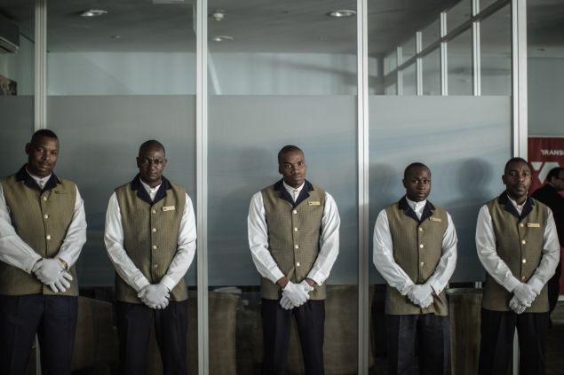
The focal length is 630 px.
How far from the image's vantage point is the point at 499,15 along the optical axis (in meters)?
4.46

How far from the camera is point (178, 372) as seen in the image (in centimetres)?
367

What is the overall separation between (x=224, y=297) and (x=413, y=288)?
125cm

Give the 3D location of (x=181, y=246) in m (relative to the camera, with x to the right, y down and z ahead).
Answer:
(-0.59, 0.35, 3.72)

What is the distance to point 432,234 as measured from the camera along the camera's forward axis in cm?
385

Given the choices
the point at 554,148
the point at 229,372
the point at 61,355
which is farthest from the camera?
the point at 554,148

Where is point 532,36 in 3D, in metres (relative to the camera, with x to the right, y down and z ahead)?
(2.92, -1.76, 7.31)

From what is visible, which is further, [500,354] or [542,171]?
[542,171]

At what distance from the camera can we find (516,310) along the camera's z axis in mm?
3791

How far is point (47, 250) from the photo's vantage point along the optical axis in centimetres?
358

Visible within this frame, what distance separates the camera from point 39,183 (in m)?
3.66

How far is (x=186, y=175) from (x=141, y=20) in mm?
1111

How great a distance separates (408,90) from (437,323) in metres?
1.60

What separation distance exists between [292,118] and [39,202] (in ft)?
5.54

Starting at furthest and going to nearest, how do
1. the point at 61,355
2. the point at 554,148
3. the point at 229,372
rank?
the point at 554,148, the point at 229,372, the point at 61,355

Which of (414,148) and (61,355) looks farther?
(414,148)

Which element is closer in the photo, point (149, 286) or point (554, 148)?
point (149, 286)

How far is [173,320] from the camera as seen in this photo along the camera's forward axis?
12.1 feet

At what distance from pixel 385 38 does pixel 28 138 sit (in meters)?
2.51

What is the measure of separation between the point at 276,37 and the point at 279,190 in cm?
109

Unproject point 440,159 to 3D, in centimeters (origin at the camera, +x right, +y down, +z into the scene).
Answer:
(109, -20, 431)

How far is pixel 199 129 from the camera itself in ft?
13.7

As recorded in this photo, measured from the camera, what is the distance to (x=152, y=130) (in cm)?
419
